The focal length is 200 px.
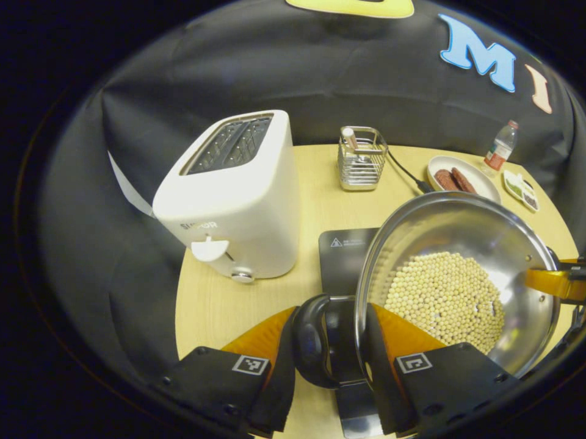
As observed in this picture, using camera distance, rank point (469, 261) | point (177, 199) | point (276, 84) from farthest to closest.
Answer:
point (276, 84) > point (469, 261) > point (177, 199)

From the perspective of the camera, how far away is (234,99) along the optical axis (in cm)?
30.8

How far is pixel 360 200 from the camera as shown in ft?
1.11

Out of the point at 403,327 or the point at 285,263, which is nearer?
the point at 403,327

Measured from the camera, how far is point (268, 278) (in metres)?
0.26

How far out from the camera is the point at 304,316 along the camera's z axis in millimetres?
119

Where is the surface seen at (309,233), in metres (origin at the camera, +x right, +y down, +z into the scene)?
(0.025, 0.026, 0.303)

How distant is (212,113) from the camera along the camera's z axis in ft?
1.08

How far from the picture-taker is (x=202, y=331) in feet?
0.70

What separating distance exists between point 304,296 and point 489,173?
1.989 feet

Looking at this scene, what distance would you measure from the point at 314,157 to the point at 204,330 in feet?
1.41

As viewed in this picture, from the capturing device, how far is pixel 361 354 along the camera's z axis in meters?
0.08

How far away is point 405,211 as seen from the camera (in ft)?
0.51

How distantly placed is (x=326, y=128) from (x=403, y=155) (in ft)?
0.68

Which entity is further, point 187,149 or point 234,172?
point 187,149

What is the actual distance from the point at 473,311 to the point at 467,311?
0.035 feet

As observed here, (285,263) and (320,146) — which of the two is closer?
(285,263)

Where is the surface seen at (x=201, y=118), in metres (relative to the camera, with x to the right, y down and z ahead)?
(-0.211, -0.243, 0.337)

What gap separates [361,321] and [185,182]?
0.19m

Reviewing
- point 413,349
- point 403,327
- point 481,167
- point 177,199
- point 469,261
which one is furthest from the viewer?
point 481,167

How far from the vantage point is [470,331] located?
0.372 feet

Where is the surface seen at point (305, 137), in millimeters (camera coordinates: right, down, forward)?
(22, -209, 404)

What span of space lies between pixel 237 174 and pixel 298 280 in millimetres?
181
